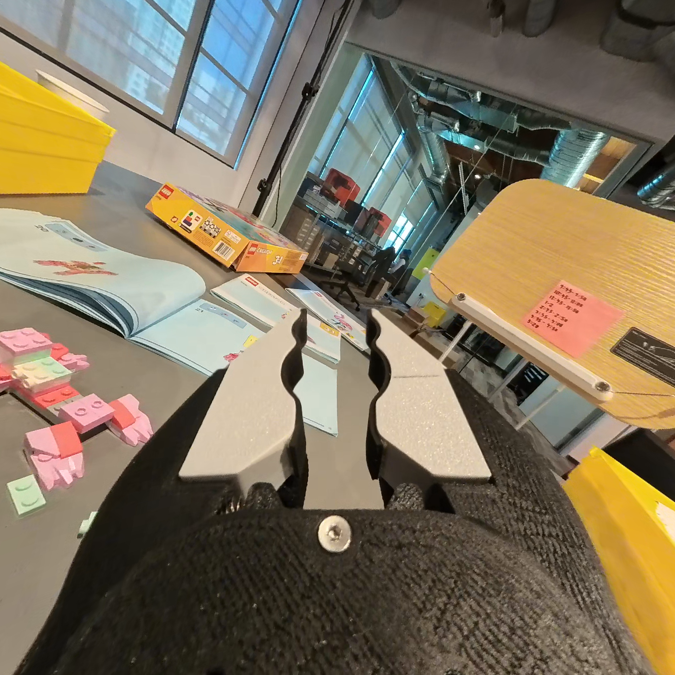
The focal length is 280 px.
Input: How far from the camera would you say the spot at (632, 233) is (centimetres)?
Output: 36.2 centimetres
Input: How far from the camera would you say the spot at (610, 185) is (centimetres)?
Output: 250.1 centimetres
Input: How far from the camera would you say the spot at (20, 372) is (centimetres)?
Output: 14.4 centimetres
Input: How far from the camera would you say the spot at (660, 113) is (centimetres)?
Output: 191.1 centimetres
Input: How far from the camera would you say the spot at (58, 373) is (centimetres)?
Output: 15.3 centimetres
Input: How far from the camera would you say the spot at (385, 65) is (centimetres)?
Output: 370.4 centimetres
